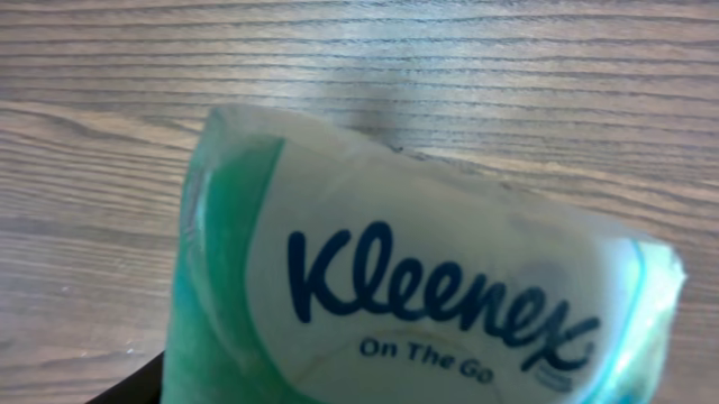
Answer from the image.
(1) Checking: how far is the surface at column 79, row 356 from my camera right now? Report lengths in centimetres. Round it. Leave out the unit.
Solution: 25
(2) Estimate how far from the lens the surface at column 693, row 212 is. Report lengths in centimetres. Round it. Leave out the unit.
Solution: 22
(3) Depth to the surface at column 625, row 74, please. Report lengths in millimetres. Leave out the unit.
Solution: 205
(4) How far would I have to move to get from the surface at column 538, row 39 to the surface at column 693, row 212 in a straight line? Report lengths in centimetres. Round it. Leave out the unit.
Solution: 15
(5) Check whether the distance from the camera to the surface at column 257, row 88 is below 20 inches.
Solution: yep
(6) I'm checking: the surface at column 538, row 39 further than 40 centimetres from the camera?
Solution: nope
